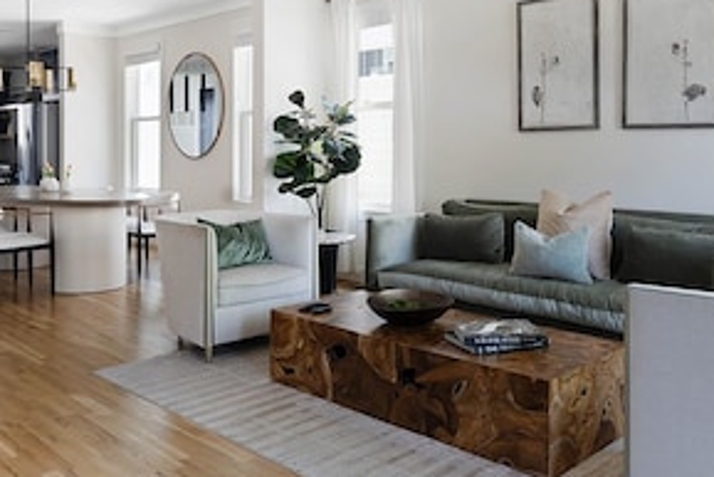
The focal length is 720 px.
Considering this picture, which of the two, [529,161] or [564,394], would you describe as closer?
[564,394]

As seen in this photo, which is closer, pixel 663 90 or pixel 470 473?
pixel 470 473

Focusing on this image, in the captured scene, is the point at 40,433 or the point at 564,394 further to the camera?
the point at 40,433

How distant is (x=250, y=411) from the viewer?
339 centimetres

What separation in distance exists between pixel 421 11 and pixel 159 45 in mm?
4677

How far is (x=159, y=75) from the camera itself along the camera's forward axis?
910 centimetres

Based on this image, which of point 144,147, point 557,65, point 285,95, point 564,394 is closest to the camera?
point 564,394

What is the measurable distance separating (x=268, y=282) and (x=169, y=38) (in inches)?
217

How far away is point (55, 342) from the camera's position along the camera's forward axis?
462 cm

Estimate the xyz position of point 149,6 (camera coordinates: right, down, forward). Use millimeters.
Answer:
(-2340, -2660, 8134)

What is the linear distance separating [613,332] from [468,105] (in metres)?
2.28

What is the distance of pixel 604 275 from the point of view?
3.98 meters

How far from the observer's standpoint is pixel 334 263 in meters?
5.57

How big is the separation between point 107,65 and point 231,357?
6.81m

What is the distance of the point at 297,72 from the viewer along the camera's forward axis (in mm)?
5948

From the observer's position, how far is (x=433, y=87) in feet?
17.9

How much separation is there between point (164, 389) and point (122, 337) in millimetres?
1157

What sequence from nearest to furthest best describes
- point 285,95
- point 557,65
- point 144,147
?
point 557,65 → point 285,95 → point 144,147

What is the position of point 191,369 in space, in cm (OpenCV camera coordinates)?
(-88, 69, 403)

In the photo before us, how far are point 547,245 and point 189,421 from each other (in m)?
2.04

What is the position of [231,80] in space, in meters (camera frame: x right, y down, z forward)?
(-1.35, -1.74, 7.82)

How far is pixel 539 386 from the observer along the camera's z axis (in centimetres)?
262

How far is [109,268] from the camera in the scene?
6216 mm
